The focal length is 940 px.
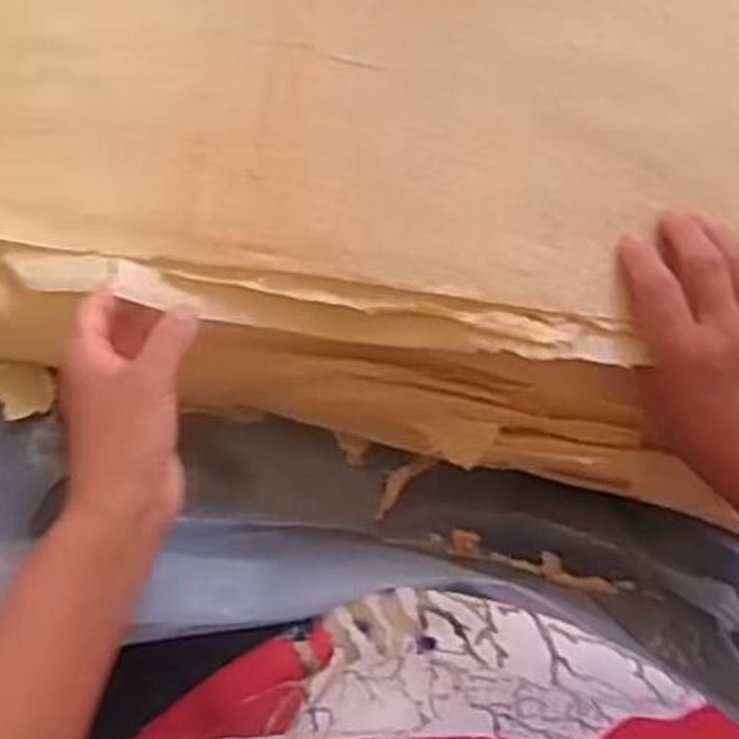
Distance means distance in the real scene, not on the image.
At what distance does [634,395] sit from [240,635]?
0.839 feet

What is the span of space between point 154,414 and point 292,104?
8.54 inches

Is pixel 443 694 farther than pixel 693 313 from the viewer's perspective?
No

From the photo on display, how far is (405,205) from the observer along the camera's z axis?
55.9 cm

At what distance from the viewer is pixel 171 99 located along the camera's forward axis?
566 mm

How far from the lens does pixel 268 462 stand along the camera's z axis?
2.079 ft

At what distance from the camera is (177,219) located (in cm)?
55.3

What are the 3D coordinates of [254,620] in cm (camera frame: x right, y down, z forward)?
(-6.1, 12.9, 49.8)

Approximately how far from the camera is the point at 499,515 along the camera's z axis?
0.618 meters

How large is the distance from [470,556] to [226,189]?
0.900 ft

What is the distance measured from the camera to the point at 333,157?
0.563 metres

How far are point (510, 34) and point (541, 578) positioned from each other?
33.6 centimetres

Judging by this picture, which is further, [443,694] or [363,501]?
[363,501]

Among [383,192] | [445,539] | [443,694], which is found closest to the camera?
[443,694]

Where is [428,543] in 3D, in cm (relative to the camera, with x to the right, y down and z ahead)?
(3.6, 10.9, 61.6)

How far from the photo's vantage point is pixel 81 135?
0.564 metres

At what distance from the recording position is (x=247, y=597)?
19.81 inches

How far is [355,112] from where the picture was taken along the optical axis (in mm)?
563

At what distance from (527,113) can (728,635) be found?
1.066 feet

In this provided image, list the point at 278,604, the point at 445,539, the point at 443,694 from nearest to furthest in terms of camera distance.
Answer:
1. the point at 443,694
2. the point at 278,604
3. the point at 445,539

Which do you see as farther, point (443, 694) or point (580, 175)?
point (580, 175)

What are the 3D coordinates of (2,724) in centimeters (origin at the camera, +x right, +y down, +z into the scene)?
(-15.4, 14.8, 39.6)

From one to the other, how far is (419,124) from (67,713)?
1.218ft
